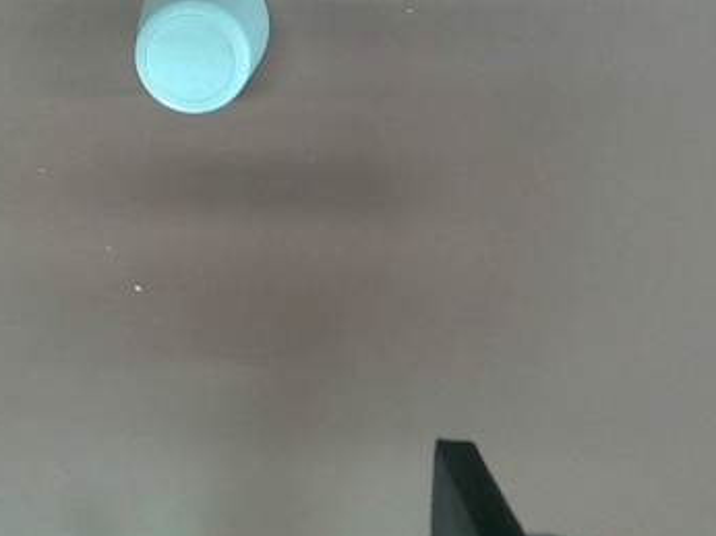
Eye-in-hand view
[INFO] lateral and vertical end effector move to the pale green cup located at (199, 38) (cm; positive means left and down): [+1, -10]
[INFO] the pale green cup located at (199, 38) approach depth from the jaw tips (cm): 23
